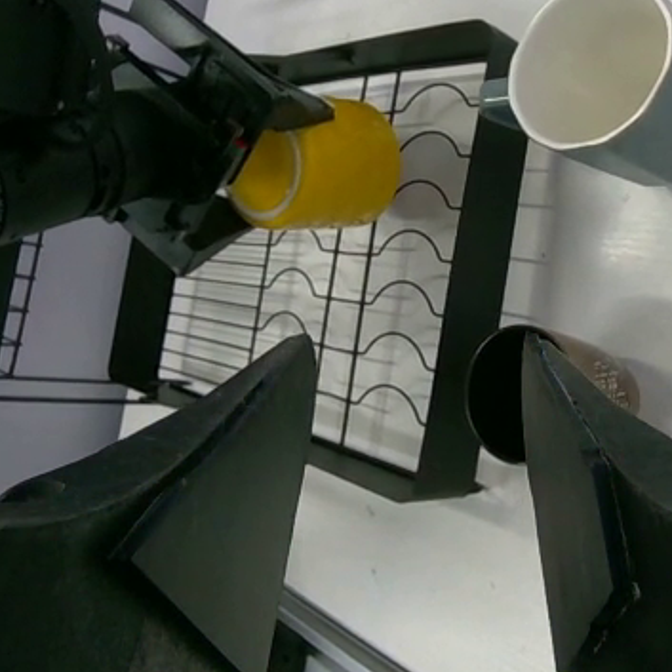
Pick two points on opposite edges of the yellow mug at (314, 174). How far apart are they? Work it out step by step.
True span: about 6.4 cm
Endpoints: (314, 126), (314, 227)
Span in the image = 227 - 126 = 101 px
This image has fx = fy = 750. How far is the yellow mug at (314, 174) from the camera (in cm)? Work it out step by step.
Depth = focal length * true span / span in the image = 750 * 6.4 / 101 = 47.5 cm
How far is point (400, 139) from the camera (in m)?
0.558
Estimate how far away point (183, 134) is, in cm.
38.6
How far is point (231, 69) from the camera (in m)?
0.386
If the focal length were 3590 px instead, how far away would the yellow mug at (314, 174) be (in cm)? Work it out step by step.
Depth = focal length * true span / span in the image = 3590 * 6.4 / 101 = 227.5 cm
